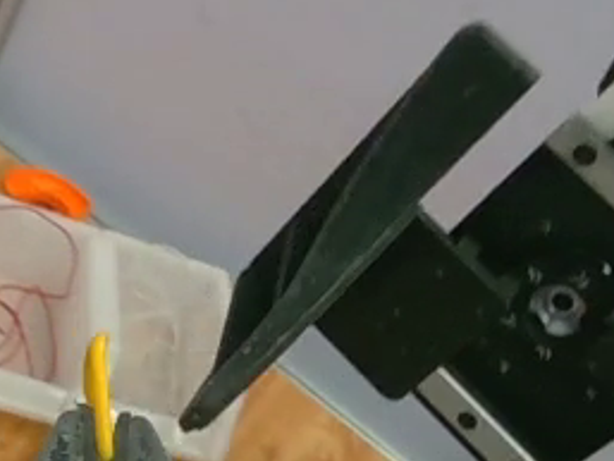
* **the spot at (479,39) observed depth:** 27.1 centimeters.
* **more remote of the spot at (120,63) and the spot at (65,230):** The spot at (120,63).
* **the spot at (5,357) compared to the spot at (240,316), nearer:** The spot at (240,316).
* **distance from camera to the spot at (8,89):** 108.1 centimeters.
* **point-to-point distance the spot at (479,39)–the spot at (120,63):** 79.4 centimeters.
